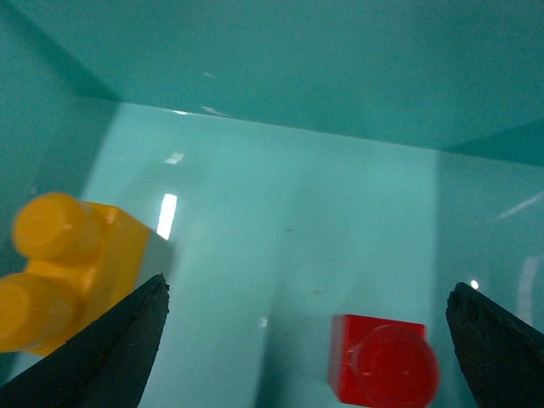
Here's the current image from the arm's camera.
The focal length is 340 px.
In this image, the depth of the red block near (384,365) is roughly 108 mm.
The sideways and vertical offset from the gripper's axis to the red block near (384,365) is 25 mm to the right and 25 mm down.
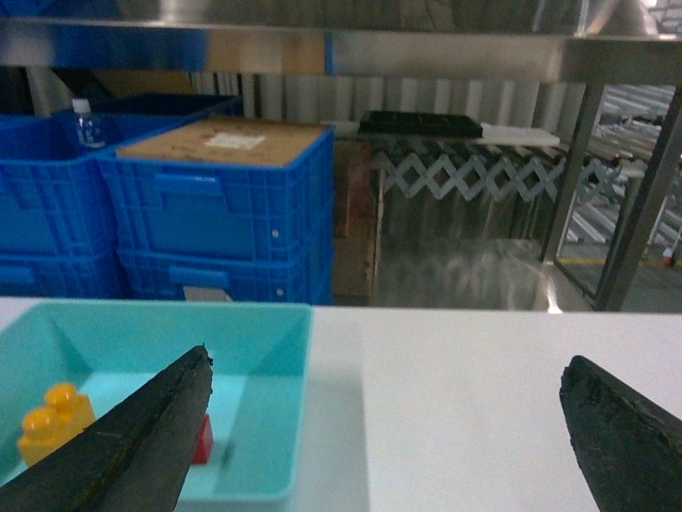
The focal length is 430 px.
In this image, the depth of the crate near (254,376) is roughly 518 mm.
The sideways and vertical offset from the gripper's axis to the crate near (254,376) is 130 mm to the left and 302 mm down.
